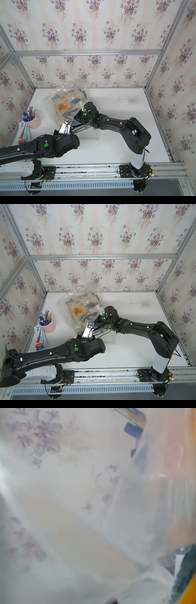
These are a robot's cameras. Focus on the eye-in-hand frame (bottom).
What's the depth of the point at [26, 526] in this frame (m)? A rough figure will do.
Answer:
About 0.60 meters.
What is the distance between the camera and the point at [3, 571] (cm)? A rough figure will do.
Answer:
About 64 centimeters.
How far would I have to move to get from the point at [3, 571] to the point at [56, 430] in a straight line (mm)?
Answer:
About 292 millimeters.
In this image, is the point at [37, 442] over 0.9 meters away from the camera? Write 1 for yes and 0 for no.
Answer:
0
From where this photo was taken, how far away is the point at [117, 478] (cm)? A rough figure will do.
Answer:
About 60 centimeters.
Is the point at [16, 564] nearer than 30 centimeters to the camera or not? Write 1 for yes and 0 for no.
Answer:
0
